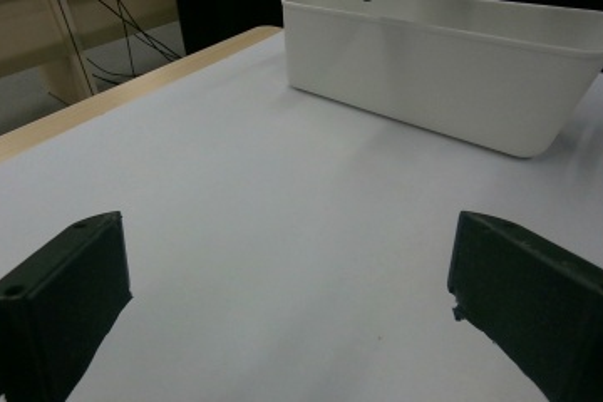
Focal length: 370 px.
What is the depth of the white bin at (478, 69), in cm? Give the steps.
Physical size ≈ 26.1 cm
Opposite edges: (286, 56), (588, 87)
Size in pixels = √((588 - 286)² + (87 - 56)²) = 304 px
Depth = focal length · physical size / size in pixels = 370 · 26.1 / 304 = 31.8 cm
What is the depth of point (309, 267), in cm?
23.9
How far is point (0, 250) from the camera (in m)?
0.254
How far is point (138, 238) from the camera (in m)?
0.261
